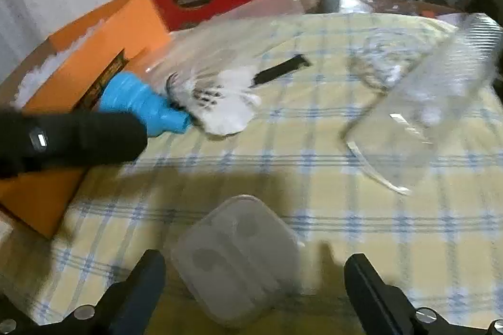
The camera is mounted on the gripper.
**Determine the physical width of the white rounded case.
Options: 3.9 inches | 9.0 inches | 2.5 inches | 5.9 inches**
2.5 inches

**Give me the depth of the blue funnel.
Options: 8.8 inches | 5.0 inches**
8.8 inches

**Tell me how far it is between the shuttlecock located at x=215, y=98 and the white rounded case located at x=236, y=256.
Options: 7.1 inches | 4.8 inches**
4.8 inches

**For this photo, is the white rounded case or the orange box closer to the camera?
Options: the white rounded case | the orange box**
the white rounded case

